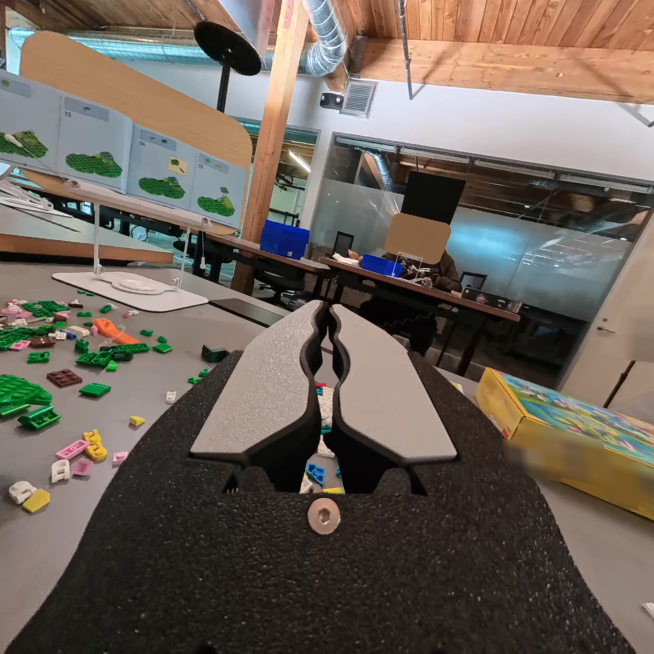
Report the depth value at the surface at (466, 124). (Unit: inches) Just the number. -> 127.3
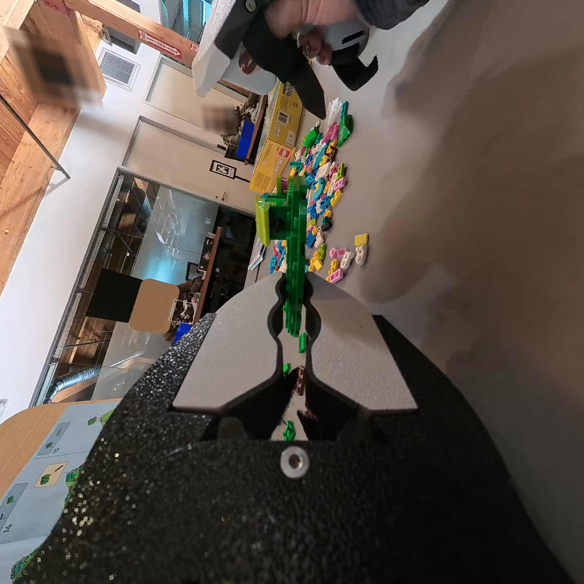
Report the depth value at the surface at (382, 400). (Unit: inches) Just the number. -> 2.6
